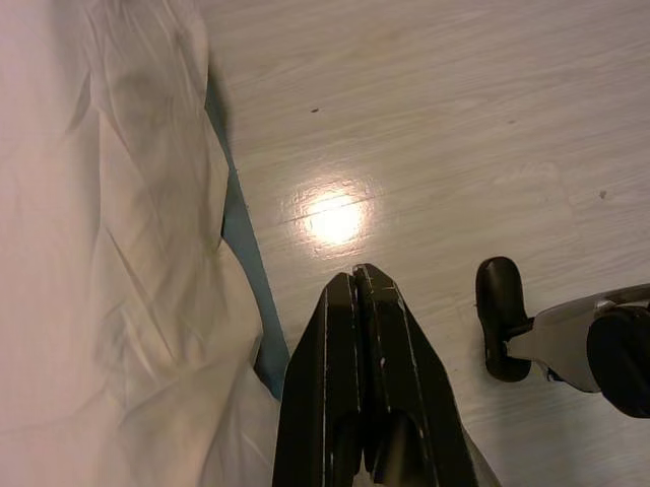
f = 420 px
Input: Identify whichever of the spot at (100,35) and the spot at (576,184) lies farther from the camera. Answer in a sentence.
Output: Given the spot at (100,35) and the spot at (576,184), the farther one from the lens is the spot at (576,184).
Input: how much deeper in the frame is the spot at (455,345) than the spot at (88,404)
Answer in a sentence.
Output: From the camera, the spot at (455,345) is more distant than the spot at (88,404) by 0.47 m.
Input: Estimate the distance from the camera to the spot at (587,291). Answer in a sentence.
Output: The camera sees the spot at (587,291) at a depth of 0.66 m.
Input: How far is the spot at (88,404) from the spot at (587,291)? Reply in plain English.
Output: Straight-line distance, the spot at (88,404) to the spot at (587,291): 0.71 m.
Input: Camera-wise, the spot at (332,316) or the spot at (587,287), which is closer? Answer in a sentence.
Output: Measured from the camera, the closer of the spot at (332,316) and the spot at (587,287) is the spot at (332,316).
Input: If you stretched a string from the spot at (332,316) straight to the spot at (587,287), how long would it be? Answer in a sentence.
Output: The segment joining the spot at (332,316) and the spot at (587,287) has a length of 0.72 m.
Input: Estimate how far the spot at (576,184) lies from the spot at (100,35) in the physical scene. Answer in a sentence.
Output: From the spot at (100,35) to the spot at (576,184) it is 0.69 m.
